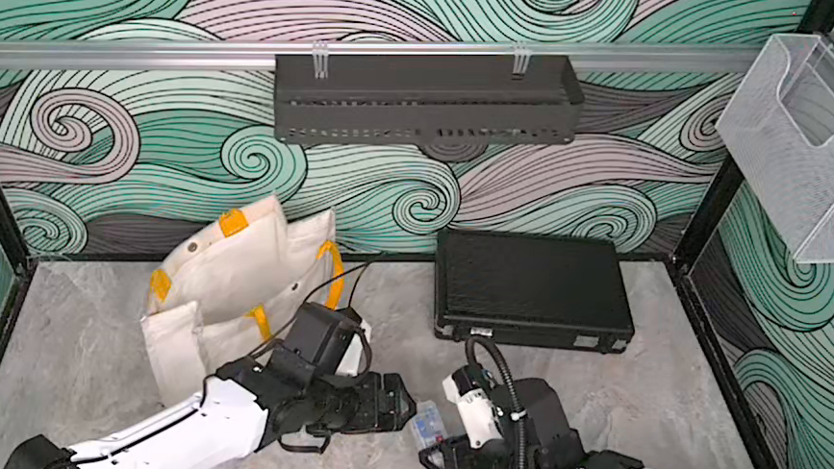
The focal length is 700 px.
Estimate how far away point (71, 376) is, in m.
1.08
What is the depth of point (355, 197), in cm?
119.3
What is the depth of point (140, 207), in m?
1.22
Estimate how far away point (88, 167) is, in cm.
114.0
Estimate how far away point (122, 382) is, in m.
1.07
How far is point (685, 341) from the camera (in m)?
1.13
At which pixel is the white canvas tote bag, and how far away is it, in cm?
(239, 284), 107.0 cm
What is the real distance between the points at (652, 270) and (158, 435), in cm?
100.0
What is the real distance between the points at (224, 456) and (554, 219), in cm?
85.0
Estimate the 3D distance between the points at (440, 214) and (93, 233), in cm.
60.8
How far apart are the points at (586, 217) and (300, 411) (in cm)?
78.5
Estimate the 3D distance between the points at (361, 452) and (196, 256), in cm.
36.3
